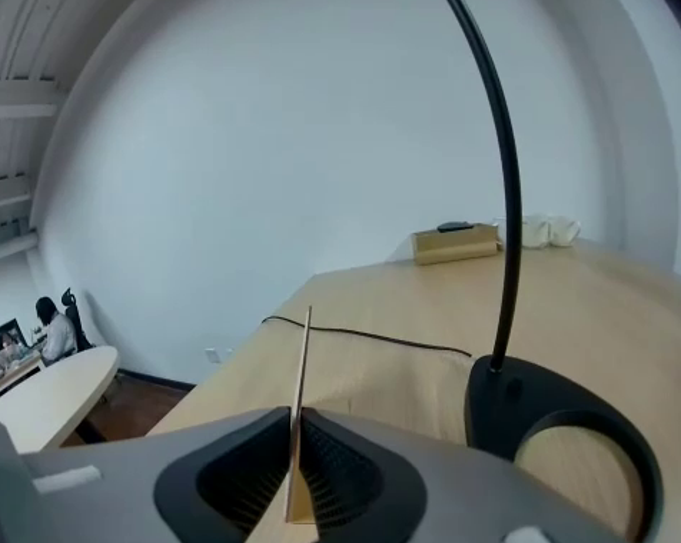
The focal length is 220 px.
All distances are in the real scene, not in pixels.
[INFO] the spot at (139,270) to the spot at (324,167) dist: 130.9 centimetres
[INFO] the spot at (213,190) to the spot at (219,406) dist: 87.6 centimetres
[INFO] the spot at (259,349) to the spot at (268,319) dist: 13.3 centimetres
[INFO] the spot at (139,270) depth: 103.5 centimetres
[INFO] depth of the spot at (324,167): 72.5 centimetres
